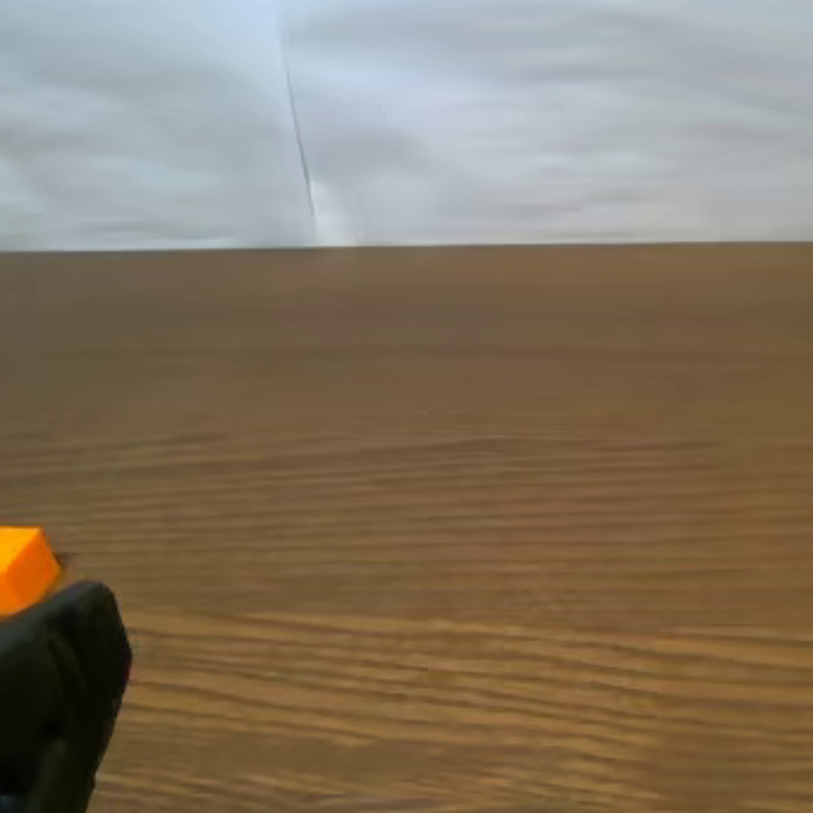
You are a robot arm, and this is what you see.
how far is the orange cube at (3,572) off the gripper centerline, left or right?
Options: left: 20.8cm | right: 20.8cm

left: 20.8cm

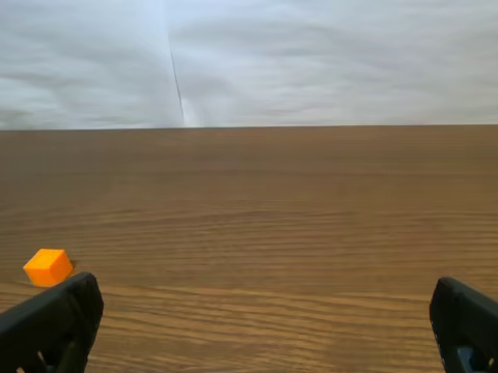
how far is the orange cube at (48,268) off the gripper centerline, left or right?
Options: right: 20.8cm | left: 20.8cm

left: 20.8cm

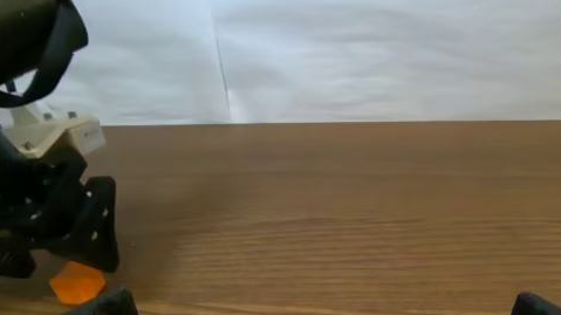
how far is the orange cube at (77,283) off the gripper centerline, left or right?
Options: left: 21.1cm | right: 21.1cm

left: 21.1cm

